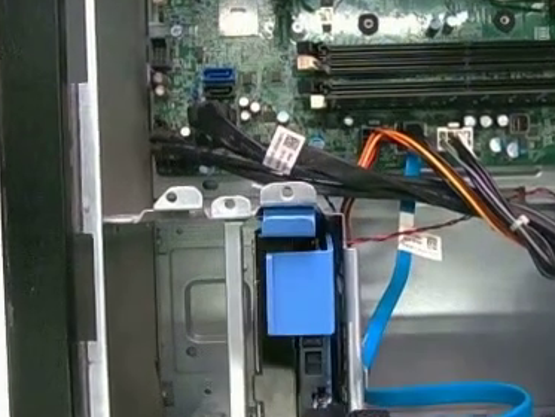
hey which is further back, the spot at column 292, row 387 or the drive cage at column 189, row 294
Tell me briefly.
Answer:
The drive cage at column 189, row 294, by depth.
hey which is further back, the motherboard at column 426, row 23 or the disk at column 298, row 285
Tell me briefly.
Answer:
The motherboard, by depth.
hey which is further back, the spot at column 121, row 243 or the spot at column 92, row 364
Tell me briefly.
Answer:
The spot at column 121, row 243, by depth.
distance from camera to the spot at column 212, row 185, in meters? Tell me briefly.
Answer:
Approximately 0.335 meters.
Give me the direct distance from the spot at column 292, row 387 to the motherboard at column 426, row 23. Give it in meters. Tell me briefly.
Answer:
Around 0.221 meters, point to point.
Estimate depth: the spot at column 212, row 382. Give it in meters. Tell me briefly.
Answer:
About 0.341 meters.
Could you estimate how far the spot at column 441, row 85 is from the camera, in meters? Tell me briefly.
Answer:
That's 0.312 meters.
